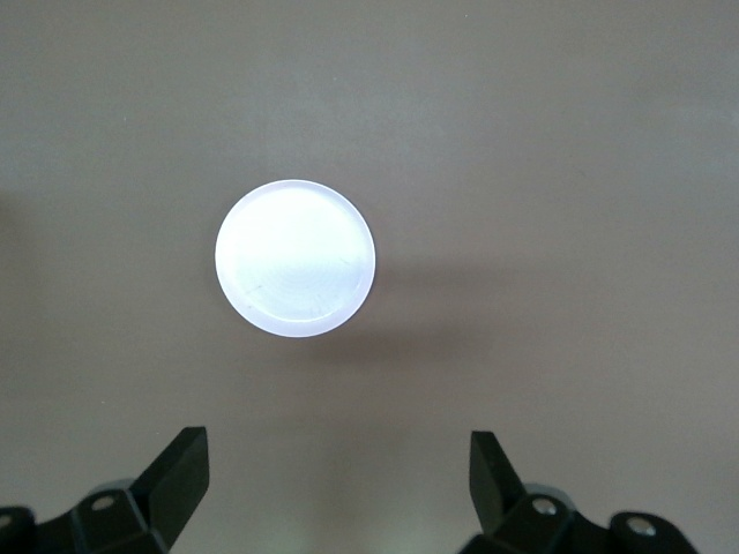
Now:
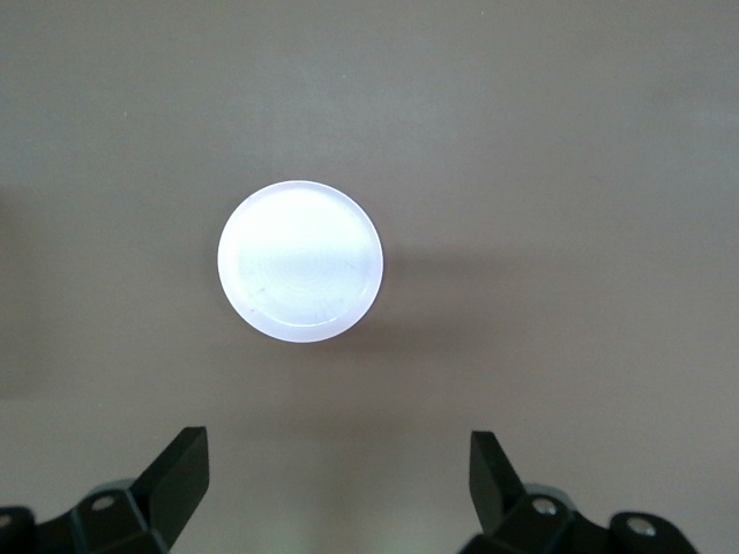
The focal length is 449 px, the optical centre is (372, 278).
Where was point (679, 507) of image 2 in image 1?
[673, 496]
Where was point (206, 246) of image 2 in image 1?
[203, 245]
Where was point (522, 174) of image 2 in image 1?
[509, 170]
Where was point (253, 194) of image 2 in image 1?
[248, 193]
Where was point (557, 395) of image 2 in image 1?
[549, 386]
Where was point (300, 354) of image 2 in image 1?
[297, 350]
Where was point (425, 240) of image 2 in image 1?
[416, 236]
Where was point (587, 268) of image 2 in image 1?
[575, 261]
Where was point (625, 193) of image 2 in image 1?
[610, 187]
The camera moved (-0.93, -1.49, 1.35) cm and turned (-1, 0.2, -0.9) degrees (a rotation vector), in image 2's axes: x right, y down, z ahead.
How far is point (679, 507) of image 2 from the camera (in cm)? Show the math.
Match in image 1: (673, 496)
Lens distortion: small
With the camera's turn undone = (673, 496) rotated by (1, -0.2, 0.9) degrees = (665, 491)
Shift in y = 491 - 507 = -16 px
Pixels from centre = 491 - 278 = 213 px
Depth = (focal length · move down - pixels from centre · move ahead) / shift = (449 · (-1.49) - 213 · 1.35) / (-16) = (-669.01 - 287.55) / (-16) = -956.56 / (-16) = 59.8 cm
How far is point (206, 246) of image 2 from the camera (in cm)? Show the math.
Match in image 1: (203, 245)
Lens distortion: small
With the camera's turn undone = (203, 245) rotated by (1, -0.2, 0.9) degrees = (202, 234)
Shift in y = 234 - 246 = -12 px
Pixels from centre = 234 - 278 = -44 px
Depth = (focal length · move down - pixels from centre · move ahead) / shift = (449 · (-1.49) - (-44) · 1.35) / (-12) = (-669.01 - (-59.4)) / (-12) = -609.61 / (-12) = 50.8 cm
